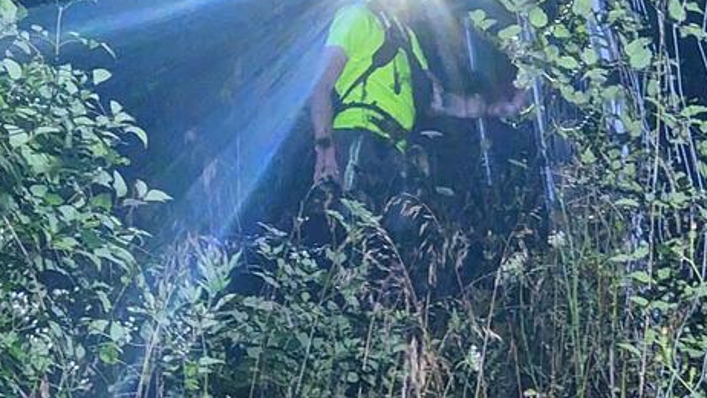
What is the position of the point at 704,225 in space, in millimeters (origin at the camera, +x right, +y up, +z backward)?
(686, -53, -1941)

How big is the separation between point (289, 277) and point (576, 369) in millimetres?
1030

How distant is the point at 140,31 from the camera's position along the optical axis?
4553 mm

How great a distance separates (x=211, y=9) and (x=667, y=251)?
10.7 ft

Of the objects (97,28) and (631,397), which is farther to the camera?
(97,28)

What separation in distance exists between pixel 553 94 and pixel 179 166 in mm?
2399

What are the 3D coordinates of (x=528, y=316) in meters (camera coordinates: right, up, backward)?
(0.43, -0.29, -2.45)

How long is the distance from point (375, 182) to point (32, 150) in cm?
191

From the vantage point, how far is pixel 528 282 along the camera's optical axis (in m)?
2.42

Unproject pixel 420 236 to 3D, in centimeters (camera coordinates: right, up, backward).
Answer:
(21, -12, -322)

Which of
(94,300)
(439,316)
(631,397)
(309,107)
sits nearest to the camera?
(631,397)

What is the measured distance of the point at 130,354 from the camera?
250 centimetres

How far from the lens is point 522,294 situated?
250 cm

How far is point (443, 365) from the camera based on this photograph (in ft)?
6.94

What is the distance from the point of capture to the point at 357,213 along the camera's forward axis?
264 centimetres

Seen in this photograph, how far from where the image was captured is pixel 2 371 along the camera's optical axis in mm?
1929

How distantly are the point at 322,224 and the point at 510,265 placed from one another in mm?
1396

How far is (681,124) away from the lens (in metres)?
1.92

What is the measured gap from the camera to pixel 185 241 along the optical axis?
9.74ft

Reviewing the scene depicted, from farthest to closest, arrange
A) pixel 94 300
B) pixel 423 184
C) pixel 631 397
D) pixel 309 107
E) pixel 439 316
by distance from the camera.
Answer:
pixel 309 107 → pixel 423 184 → pixel 439 316 → pixel 94 300 → pixel 631 397

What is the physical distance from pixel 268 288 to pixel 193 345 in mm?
490

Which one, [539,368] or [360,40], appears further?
[360,40]
